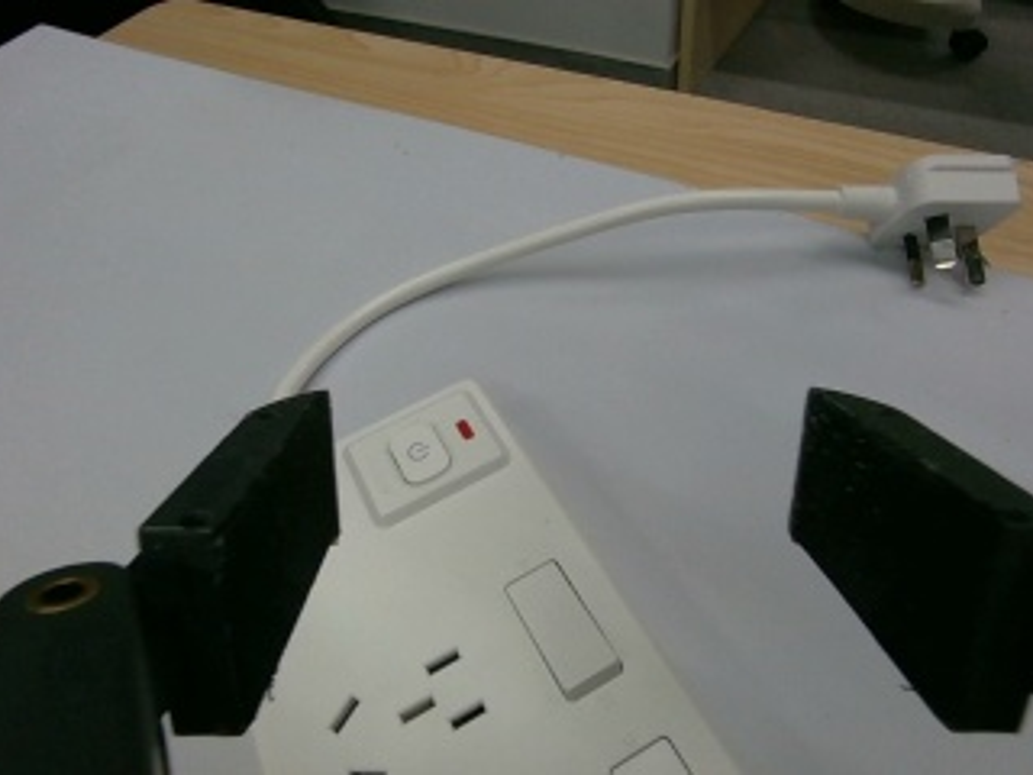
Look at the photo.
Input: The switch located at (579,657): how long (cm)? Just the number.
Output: 2.8
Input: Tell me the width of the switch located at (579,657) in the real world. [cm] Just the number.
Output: 1.3
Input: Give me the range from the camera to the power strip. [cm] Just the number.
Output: 15.2
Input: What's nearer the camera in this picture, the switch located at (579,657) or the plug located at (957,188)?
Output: switch
